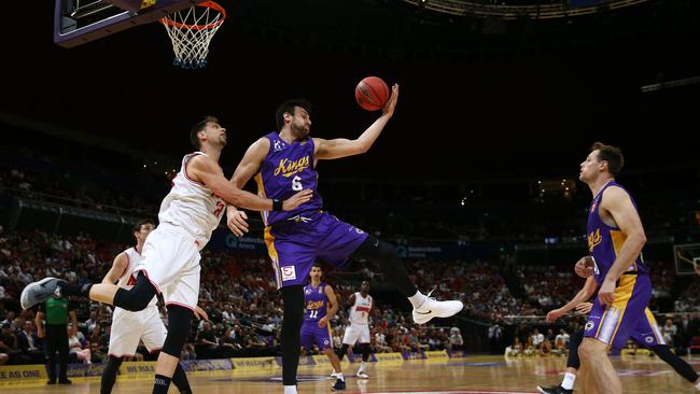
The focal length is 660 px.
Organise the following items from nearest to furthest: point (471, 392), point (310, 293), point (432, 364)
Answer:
1. point (471, 392)
2. point (310, 293)
3. point (432, 364)

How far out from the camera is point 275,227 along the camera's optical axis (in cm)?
557

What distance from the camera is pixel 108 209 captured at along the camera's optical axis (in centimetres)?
2817

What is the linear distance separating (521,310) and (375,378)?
74.6 ft

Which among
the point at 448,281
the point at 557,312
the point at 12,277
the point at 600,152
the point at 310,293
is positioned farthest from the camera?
the point at 448,281

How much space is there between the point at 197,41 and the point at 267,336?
33.2 ft

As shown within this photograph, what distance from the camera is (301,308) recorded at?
538 centimetres

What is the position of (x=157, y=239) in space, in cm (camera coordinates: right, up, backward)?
(-156, -34, -536)

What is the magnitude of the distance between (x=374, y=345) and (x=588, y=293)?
17919mm

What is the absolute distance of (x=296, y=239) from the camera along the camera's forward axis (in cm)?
550

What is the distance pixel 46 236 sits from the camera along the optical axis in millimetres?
22828

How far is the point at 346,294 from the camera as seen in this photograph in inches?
1169

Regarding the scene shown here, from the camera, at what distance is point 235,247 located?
32.0 meters

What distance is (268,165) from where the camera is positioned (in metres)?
5.63

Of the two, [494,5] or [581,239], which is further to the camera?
[581,239]

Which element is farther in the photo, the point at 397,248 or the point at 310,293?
the point at 397,248

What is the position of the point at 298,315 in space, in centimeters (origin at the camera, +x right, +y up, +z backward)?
(-41, -96, -536)

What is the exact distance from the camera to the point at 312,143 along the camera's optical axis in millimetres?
5887

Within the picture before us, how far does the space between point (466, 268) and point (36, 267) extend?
26.1 m

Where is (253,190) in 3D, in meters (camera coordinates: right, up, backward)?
(-5.29, 0.38, -36.28)

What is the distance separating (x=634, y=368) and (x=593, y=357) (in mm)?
12457

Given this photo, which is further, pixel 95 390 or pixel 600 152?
pixel 95 390

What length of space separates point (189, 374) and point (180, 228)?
10521mm
